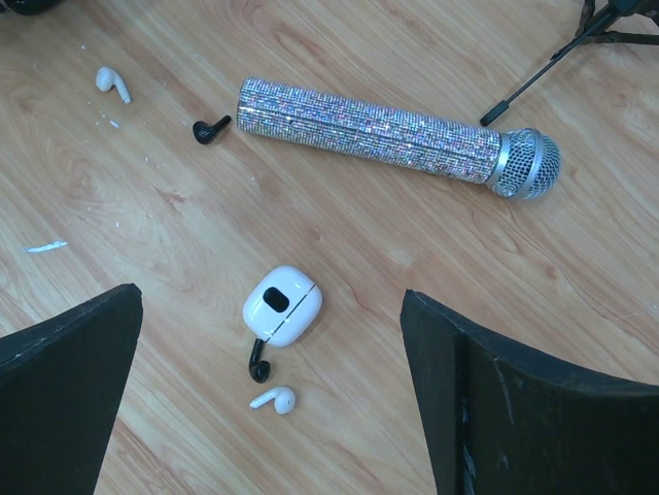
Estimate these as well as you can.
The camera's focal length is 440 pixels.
Measure how far the spot at pixel (478, 168) and the spot at pixel (628, 199) are from each other. In centimeters, please. Leave out the unit. 14.4
The spot at pixel (478, 168) is how far from the camera? In centimeters, please. Leave out the unit. 31.8
Find the depth of the spot at pixel (434, 195). In centimeters, please. Leave out the unit. 35.0
The spot at pixel (458, 391) and the spot at pixel (93, 91): which of them is farther from the lens? spot at pixel (93, 91)
Let me know the depth of the spot at pixel (113, 388). In centimeters, please. Leave out the unit. 12.1
